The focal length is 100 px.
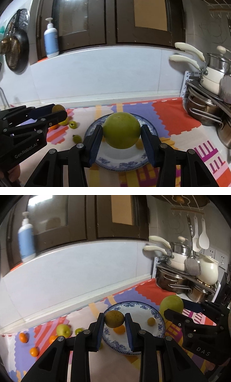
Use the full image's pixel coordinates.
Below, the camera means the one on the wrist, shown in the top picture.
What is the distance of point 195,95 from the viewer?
0.899 feet

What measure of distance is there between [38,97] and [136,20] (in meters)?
0.586

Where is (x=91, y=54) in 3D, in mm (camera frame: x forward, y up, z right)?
(334, 143, -89)

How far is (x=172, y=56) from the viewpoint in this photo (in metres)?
0.312

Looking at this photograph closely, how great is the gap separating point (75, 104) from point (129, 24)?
1.356 feet

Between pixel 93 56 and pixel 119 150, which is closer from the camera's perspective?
pixel 119 150

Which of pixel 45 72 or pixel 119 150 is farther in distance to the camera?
pixel 45 72

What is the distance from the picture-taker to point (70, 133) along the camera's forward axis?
0.963 feet

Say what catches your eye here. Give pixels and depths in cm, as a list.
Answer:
- colourful mat [165, 115]: 34.6 cm
- large smooth green fruit [121, 132]: 9.9 cm

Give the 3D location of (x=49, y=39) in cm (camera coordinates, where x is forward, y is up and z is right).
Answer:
(29.1, 22.5, -27.3)

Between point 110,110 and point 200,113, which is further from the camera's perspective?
point 110,110

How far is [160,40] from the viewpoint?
0.374 metres

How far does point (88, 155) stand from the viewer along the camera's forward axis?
6.4 cm

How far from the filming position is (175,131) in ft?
0.876

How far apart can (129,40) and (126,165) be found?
1.442 ft

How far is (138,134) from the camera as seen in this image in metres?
0.103

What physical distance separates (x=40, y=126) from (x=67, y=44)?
0.400 metres

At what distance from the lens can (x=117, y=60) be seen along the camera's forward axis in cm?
35.0
